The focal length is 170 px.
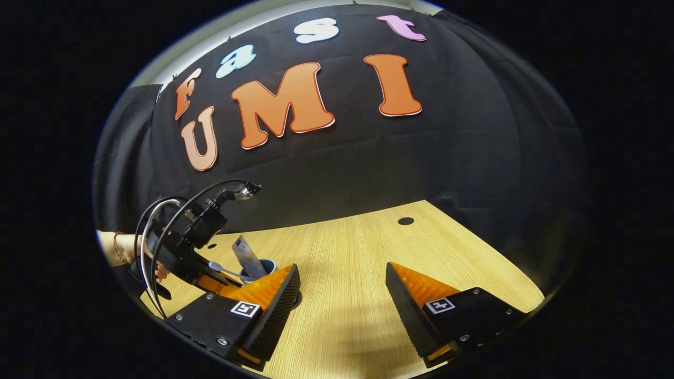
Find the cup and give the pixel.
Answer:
(268, 264)

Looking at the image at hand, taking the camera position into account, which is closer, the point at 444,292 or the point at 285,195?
the point at 444,292

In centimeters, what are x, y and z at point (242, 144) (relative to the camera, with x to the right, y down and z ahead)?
(-36.2, -21.6, 53.8)

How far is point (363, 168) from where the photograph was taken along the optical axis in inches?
21.64

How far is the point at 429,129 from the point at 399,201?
0.313 metres

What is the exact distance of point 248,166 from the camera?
57.4 centimetres

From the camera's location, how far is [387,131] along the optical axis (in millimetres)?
491

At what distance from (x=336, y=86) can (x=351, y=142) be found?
0.227 meters

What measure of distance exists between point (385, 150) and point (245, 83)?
60.0cm

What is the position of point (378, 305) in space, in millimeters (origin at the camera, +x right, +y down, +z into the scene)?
(65, 202, 211)

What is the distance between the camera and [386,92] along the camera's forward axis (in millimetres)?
432

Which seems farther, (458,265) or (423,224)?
(423,224)

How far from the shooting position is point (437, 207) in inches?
22.93

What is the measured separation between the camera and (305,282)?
31.0cm

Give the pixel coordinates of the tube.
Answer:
[247,256]

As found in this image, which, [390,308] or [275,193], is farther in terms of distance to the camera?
[275,193]

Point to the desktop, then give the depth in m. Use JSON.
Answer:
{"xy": [342, 248], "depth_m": 0.421}

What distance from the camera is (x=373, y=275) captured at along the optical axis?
0.952 feet

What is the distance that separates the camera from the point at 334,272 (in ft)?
1.069

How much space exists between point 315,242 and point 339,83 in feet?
1.881
